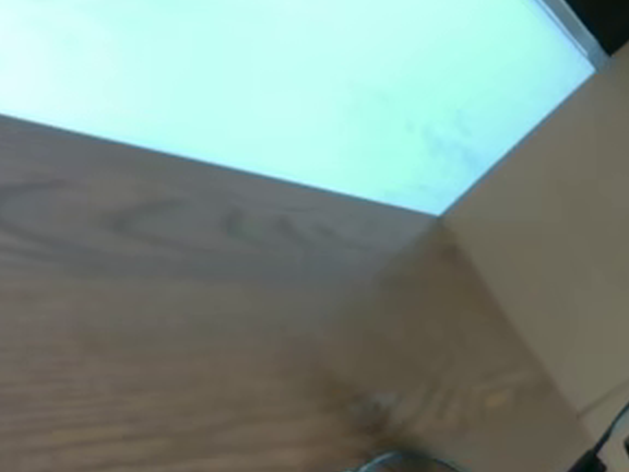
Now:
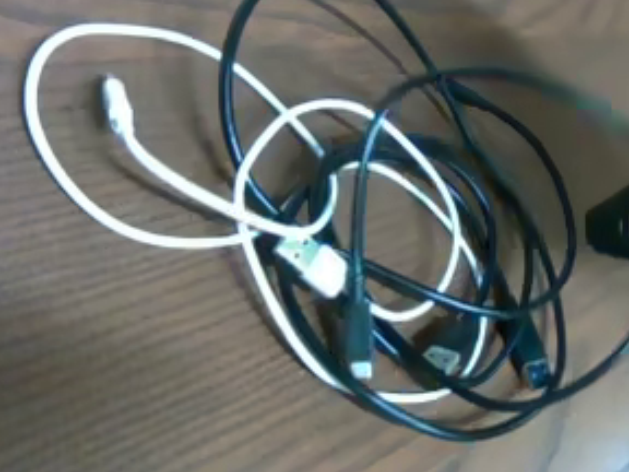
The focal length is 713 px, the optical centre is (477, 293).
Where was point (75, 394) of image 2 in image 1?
out of view
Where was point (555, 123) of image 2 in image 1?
out of view
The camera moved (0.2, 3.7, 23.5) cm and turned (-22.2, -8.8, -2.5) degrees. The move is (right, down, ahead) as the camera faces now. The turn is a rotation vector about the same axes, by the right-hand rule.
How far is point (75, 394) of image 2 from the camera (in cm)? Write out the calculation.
Match in image 1: out of view, so can't triangulate
Depth ≈ 18.9 cm
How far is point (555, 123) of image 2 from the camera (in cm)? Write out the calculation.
Match in image 1: out of view, so can't triangulate
Depth ≈ 44.0 cm
